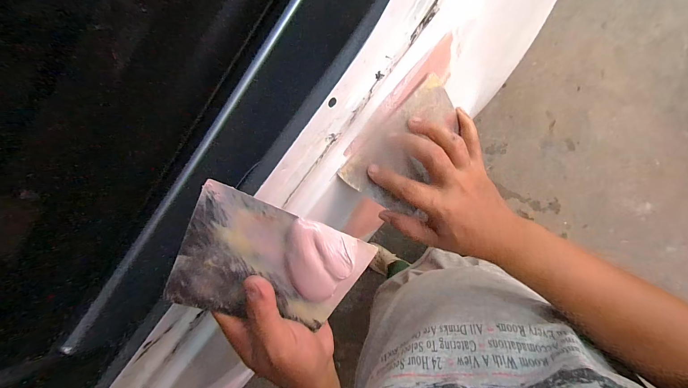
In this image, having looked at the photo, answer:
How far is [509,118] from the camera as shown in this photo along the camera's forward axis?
134.1 cm

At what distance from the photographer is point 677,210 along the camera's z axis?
1.239 metres

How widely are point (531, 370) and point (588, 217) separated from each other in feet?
4.651

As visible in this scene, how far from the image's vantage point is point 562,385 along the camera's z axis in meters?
0.234

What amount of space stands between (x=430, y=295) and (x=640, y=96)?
1.600 m

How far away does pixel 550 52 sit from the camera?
1323mm

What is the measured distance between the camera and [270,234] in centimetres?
21.7

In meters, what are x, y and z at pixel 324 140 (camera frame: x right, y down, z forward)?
(-0.018, -0.051, 0.275)

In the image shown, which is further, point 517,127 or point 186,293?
point 517,127

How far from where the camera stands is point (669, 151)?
1.243m

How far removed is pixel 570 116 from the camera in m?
1.333

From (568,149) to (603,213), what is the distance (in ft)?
1.074

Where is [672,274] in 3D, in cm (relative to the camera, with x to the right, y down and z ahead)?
(137.7, 33.7, 121.3)

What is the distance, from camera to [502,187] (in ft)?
4.370

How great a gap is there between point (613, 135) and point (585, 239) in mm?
479

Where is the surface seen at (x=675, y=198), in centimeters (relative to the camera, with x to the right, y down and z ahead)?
(142.1, 2.0, 123.9)

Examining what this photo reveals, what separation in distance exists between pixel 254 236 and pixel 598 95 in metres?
1.719

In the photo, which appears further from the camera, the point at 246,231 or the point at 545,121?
the point at 545,121

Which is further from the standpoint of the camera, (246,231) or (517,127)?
(517,127)

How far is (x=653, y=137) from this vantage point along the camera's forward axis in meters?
1.256

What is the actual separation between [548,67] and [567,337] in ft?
4.805
